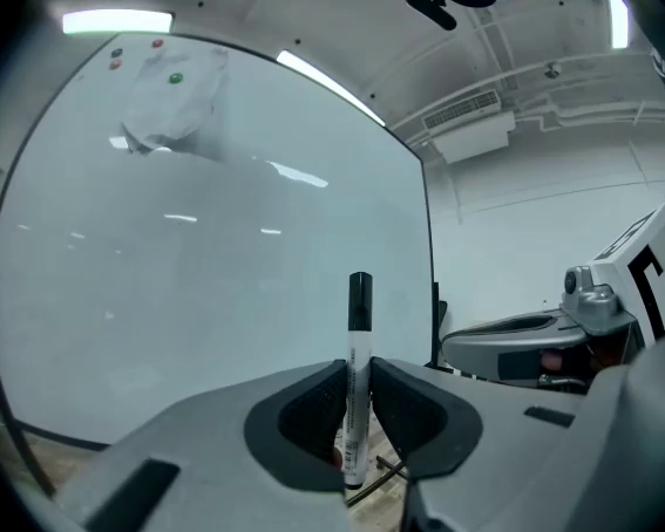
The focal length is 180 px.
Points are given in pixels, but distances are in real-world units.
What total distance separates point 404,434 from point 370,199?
0.50 m

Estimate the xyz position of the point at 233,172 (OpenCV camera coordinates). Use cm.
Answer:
(-18.3, -17.1, 28.9)

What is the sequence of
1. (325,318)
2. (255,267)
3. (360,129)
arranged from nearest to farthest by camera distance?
(255,267) → (325,318) → (360,129)

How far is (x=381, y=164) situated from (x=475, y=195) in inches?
89.32

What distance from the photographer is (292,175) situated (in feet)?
1.16

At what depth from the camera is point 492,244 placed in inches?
65.71

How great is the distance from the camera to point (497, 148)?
1455 millimetres

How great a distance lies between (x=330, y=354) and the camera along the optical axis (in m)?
0.36

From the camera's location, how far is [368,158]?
498 millimetres

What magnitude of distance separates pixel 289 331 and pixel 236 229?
0.20 m

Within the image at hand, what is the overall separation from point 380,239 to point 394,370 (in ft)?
1.41

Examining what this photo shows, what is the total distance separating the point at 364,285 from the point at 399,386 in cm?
6.7

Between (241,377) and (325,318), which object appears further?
(325,318)

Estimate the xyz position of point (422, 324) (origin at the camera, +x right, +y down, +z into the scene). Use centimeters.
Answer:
(32.4, 21.0, 57.0)

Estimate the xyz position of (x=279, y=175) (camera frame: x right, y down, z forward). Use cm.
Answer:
(-11.0, -18.5, 33.8)

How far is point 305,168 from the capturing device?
14.64 inches

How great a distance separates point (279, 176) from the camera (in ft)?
1.11

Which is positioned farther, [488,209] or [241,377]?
[488,209]

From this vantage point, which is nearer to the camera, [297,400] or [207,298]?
[297,400]

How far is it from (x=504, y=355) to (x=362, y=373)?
3.70 inches

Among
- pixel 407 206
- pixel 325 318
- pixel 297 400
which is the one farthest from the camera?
pixel 407 206

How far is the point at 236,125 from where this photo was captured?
0.950 ft

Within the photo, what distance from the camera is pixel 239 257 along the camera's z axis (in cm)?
28.6
